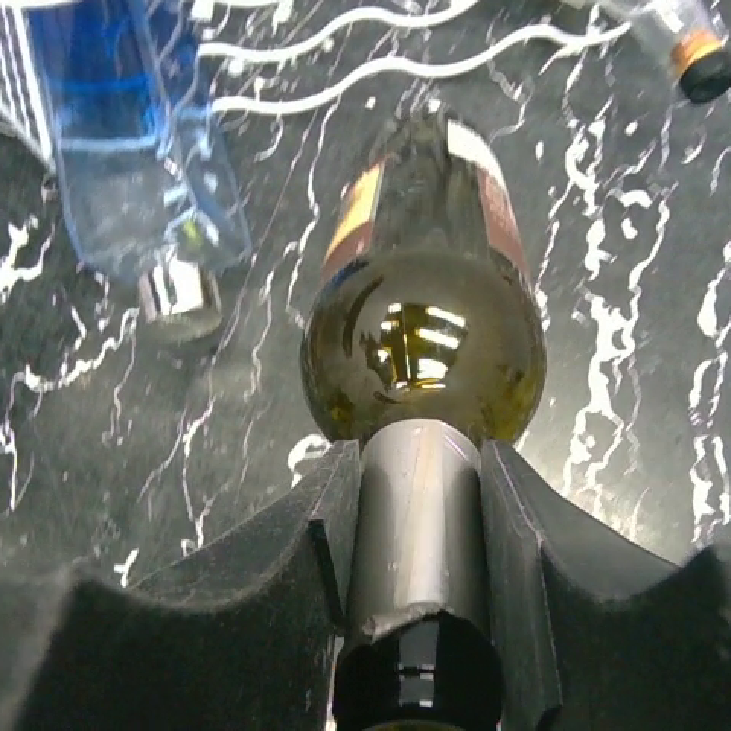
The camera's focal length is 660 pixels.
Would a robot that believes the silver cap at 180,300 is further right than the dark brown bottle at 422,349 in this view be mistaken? yes
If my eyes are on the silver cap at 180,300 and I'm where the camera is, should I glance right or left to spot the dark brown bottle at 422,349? right
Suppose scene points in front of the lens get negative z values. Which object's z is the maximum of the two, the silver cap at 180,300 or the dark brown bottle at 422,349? the dark brown bottle
